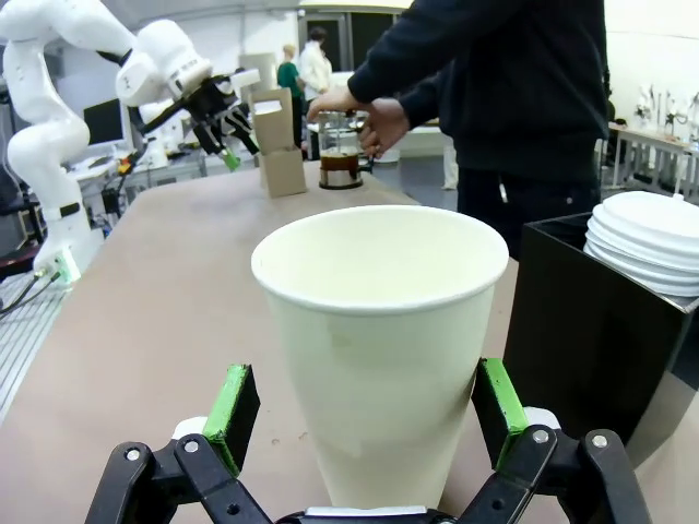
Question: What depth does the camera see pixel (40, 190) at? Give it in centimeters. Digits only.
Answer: 71.5

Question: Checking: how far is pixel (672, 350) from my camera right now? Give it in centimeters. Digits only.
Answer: 12.8

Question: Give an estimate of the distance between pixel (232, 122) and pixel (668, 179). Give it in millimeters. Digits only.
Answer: 5279

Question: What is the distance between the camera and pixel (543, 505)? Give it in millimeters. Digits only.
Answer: 190

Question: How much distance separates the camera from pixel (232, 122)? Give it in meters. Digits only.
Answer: 0.719

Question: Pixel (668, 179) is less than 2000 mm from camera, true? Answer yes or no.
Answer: No

